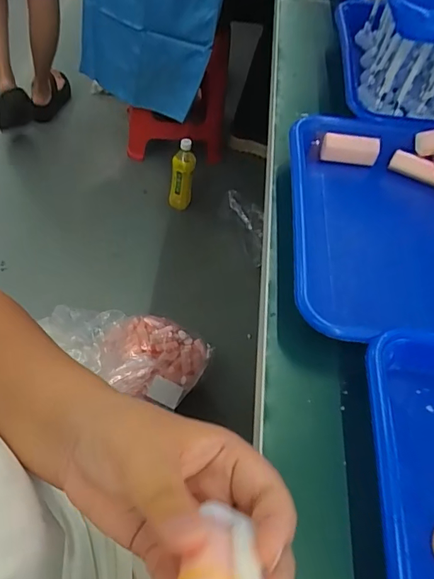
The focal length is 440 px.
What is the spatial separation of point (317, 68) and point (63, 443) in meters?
0.517

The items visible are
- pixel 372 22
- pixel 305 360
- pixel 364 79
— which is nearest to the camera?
pixel 305 360

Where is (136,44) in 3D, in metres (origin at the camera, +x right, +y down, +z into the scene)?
(-0.245, -0.671, 1.374)

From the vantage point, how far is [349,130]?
18.04 inches

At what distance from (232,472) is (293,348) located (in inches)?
4.82

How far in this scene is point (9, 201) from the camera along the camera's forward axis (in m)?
1.739

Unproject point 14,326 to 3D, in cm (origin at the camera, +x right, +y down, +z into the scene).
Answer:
(-16.3, 3.1, 33.6)

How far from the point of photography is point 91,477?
21.7cm

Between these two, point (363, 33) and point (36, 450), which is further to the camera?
point (363, 33)

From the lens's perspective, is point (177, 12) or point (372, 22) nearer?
point (372, 22)

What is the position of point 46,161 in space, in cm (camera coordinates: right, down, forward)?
(-65.6, -46.2, 170.9)

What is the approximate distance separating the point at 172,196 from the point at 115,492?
4.492 feet

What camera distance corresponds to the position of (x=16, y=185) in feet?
5.627

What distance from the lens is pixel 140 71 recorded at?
57.22 inches

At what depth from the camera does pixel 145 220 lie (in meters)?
1.644

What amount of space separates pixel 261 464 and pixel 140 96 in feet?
4.901

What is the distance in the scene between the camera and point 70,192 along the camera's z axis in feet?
5.606

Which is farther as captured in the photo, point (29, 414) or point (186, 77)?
point (186, 77)

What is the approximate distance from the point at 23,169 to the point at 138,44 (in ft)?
2.127

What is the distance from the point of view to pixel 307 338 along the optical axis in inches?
12.76

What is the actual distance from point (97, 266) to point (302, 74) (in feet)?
4.468

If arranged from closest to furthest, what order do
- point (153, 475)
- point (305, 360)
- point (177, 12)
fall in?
point (153, 475), point (305, 360), point (177, 12)

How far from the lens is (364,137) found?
450mm
